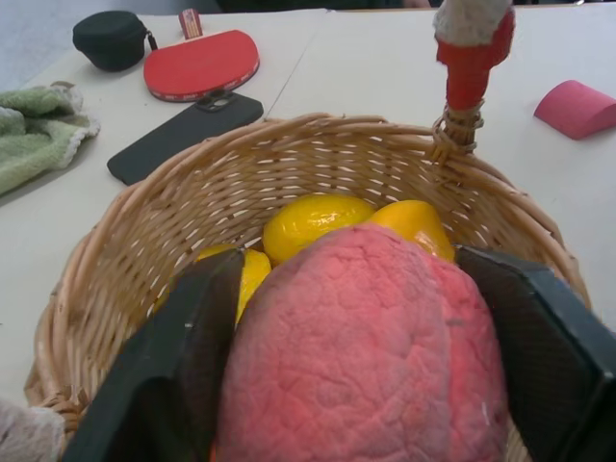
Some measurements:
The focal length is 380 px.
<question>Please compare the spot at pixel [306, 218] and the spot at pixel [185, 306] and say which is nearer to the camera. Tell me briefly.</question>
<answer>The nearer one is the spot at pixel [185, 306].</answer>
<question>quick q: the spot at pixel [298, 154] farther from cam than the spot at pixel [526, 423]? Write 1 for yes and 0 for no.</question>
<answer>1</answer>
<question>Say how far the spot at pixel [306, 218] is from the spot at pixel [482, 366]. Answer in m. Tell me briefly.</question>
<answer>~0.167 m</answer>
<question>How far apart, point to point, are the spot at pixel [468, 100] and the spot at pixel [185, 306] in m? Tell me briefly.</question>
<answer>Looks like 0.148 m.</answer>
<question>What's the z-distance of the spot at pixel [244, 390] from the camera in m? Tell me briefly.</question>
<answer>Maybe 0.064 m.</answer>
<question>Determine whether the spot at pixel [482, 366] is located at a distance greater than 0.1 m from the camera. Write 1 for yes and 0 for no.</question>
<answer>0</answer>
